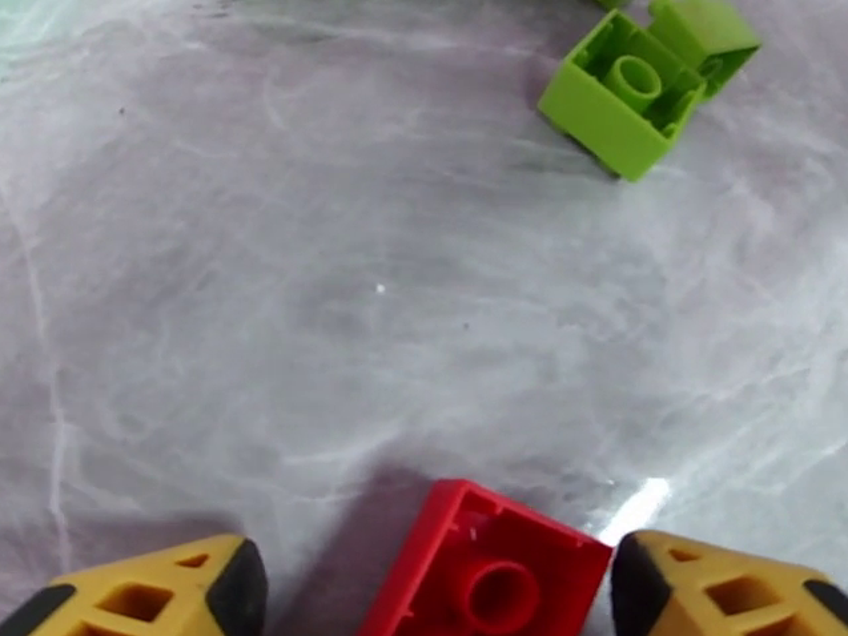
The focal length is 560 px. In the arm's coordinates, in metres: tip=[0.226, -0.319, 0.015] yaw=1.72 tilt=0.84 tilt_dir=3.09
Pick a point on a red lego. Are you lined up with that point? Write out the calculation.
Red lego: at (483, 595)
Spot straight below the gripper: (455, 561)
Offset right in the picture ≈ 0.004 m
Offset up in the picture ≈ -0.006 m
Picture right, in the arm's axes = (cos(yaw), sin(yaw)) = (cos(1.72), sin(1.72)) = (-0.149, 0.989)
Picture up, in the arm's axes = (-sin(yaw), cos(yaw)) = (-0.989, -0.149)
Move = offset right · picture right + offset up · picture up = 0.004 · (-0.149, 0.989) + (-0.006) · (-0.989, -0.149) = (0.005, 0.005) m
Goal = tip + move = (0.226, -0.319) + (0.005, 0.005) = (0.231, -0.314) m
Length of the move = √(0.005² + 0.005²) = 0.007 m
Lined up (within 0.02 m)? 0.007 < 0.02, so yes
